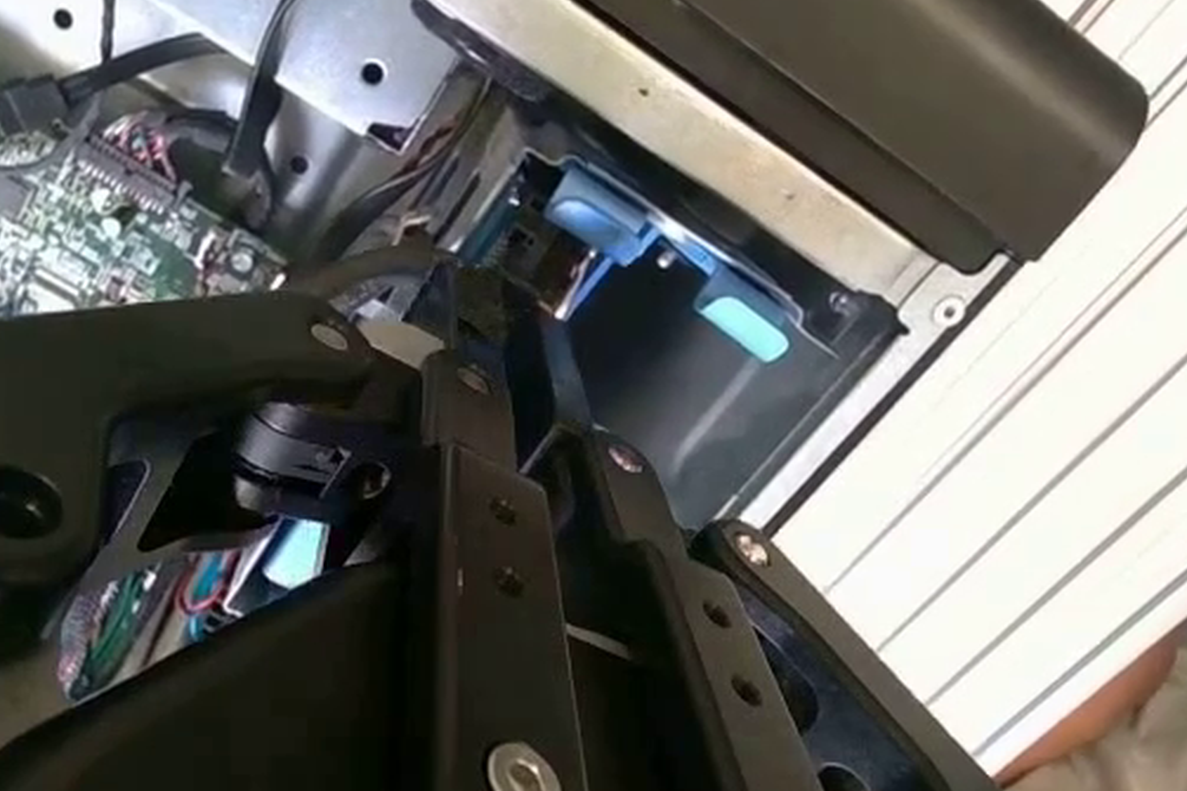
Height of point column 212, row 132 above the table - 2.2 cm
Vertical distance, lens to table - 30.4 cm
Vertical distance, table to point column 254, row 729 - 25.3 cm
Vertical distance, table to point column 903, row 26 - 16.8 cm
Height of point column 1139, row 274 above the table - 0.0 cm
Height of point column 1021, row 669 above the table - 0.0 cm
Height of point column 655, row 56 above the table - 16.6 cm
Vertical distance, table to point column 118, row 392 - 22.8 cm
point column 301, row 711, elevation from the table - 25.0 cm
